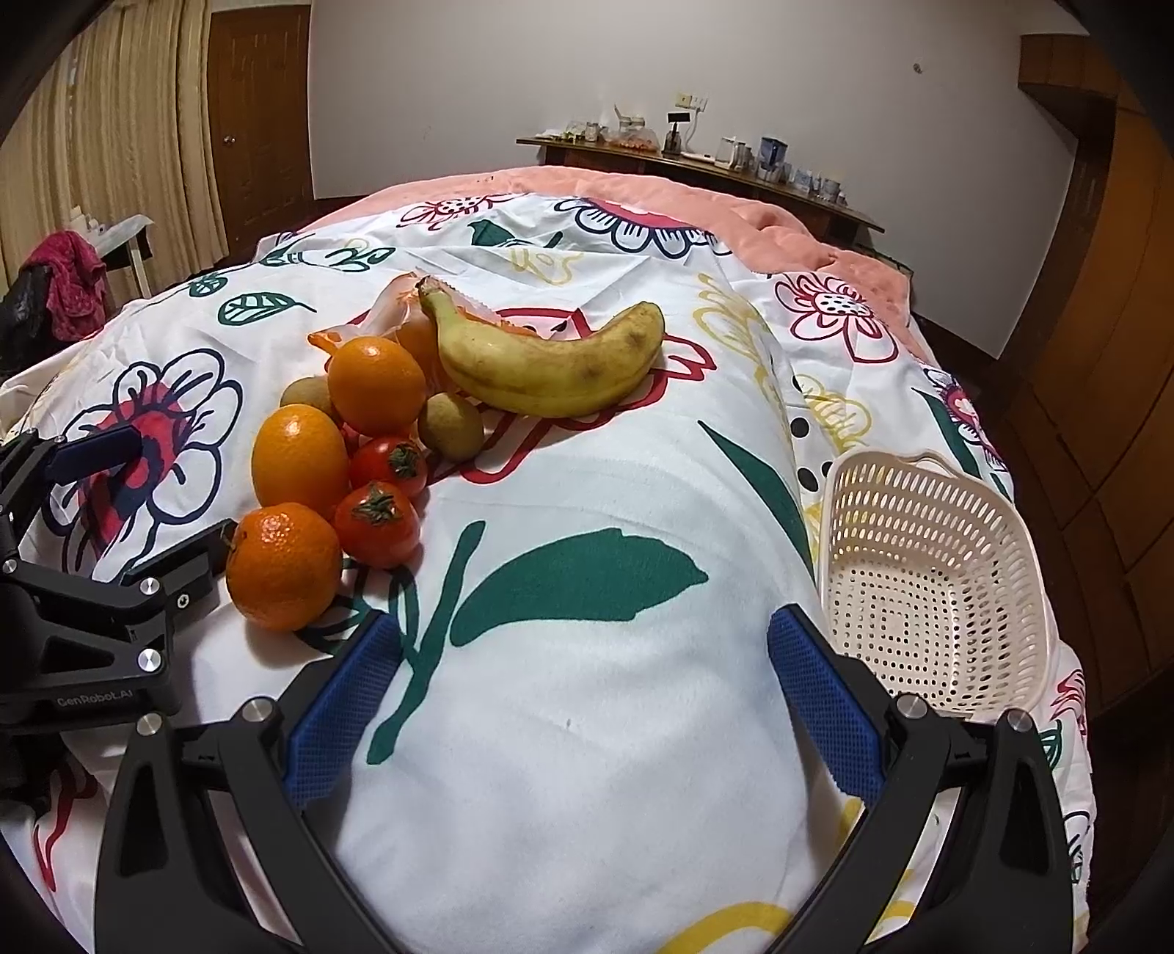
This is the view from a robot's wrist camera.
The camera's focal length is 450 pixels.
> How much is the width of the small yellow-green fruit at pixel [450, 422]?
Options: 6.0 inches | 1.1 inches | 1.9 inches | 3.4 inches
1.1 inches
> If I'm looking through this camera, how far away is the small yellow-green fruit at pixel [450, 422]?
Options: 13.6 inches | 6.6 inches
6.6 inches
> From this vantage point, how far off is the flowered bedspread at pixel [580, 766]?
Options: 1.9 inches | 3.0 inches | 7.2 inches | 4.6 inches
3.0 inches
